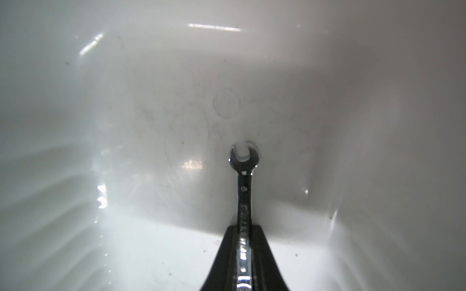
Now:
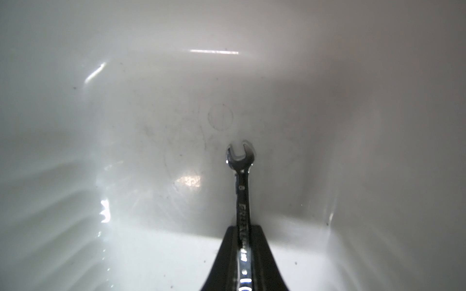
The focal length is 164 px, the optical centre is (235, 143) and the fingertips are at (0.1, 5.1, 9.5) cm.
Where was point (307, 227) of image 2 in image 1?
[311, 219]
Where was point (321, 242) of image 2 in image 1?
[324, 235]
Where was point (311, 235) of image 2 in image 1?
[313, 228]
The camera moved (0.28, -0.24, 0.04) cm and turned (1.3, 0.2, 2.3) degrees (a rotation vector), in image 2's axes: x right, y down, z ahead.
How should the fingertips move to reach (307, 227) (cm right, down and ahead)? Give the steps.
Match in image 1: (311, 219)
Lens distortion: small
Corrected for the turn = (311, 219) rotated by (-1.3, -0.2, -2.3) degrees = (314, 220)
Disparity in x = 314 - 307 = 7 px, too small to triangulate
Depth ~ 7.8 cm
Right of the camera ~ 3.4 cm
Down from the camera ~ 3.7 cm
Offset = (right, down, depth) - fingertips = (3.4, 3.7, 7.8) - (0.1, 5.1, 9.5) = (3.3, -1.4, -1.7) cm
Is that point where the fingertips would close? no
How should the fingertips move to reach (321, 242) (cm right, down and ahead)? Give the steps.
Match in image 1: (324, 235)
Lens distortion: small
Corrected for the turn = (324, 235) rotated by (-1.3, -0.2, -2.3) degrees = (328, 236)
Disparity in x = 328 - 321 = 7 px, too small to triangulate
Depth ~ 8.0 cm
Right of the camera ~ 4.3 cm
Down from the camera ~ 4.5 cm
Offset = (right, down, depth) - fingertips = (4.3, 4.5, 8.0) - (0.1, 5.1, 9.5) = (4.2, -0.6, -1.5) cm
Is that point where the fingertips would close? maybe
